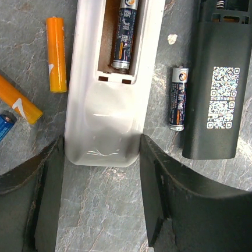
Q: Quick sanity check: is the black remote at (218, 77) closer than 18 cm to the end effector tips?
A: yes
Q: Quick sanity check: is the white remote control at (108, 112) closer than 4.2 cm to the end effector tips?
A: yes
